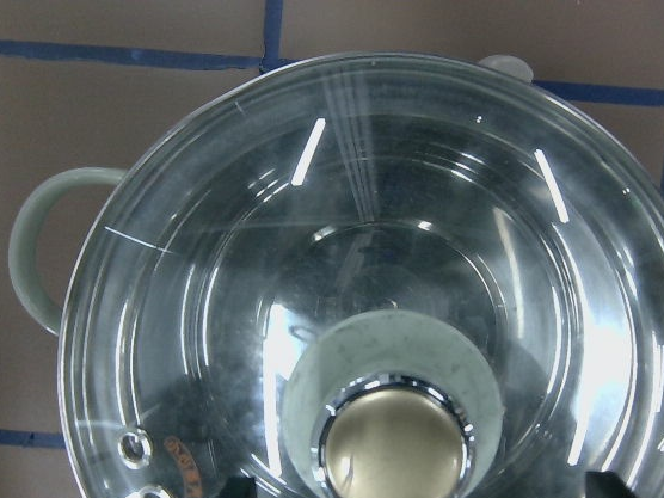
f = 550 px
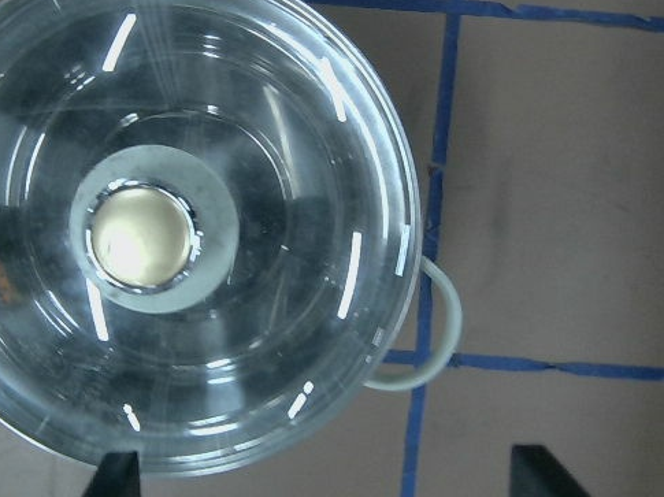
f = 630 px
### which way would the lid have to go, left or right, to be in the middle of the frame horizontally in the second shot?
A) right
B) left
A

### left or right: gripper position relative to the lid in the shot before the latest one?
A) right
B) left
B

